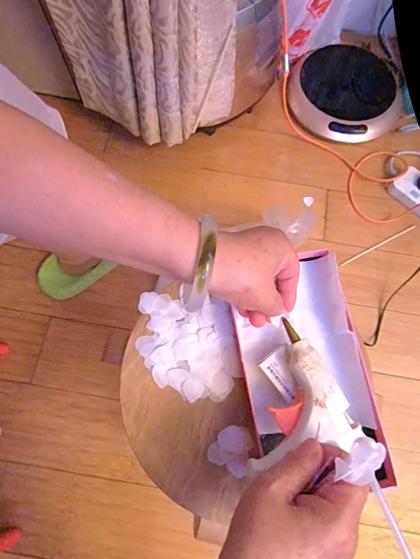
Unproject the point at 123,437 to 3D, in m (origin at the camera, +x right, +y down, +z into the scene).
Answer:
(-0.153, 0.279, 0.594)

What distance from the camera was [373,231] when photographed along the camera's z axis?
0.722 m

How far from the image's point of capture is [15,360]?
2.061 feet

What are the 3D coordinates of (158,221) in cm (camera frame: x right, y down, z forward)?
(-3.6, -4.0, 23.4)

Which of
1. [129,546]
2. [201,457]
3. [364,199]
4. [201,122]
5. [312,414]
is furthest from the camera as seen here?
[364,199]

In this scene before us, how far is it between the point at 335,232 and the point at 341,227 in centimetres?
1.7

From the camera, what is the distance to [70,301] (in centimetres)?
66.7

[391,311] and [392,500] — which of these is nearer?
[392,500]

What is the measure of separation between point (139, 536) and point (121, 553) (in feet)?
0.118

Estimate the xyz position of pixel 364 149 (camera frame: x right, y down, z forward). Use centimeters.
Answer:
(35.3, -29.9, 77.4)

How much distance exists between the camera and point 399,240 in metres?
0.715

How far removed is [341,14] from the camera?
2.410 ft

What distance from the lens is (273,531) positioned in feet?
0.686

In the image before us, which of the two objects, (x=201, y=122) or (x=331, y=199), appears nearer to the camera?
(x=201, y=122)

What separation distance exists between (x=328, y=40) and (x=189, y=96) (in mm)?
450

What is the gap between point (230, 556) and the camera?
8.26 inches

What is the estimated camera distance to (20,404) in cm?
60.4

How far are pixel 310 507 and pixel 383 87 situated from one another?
0.880 meters

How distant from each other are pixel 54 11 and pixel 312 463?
0.676m

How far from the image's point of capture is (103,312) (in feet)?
2.185

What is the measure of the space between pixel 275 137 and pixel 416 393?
23.87 inches

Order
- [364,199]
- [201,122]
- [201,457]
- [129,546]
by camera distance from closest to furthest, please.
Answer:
[201,457], [129,546], [201,122], [364,199]

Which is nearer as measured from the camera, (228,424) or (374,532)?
(228,424)
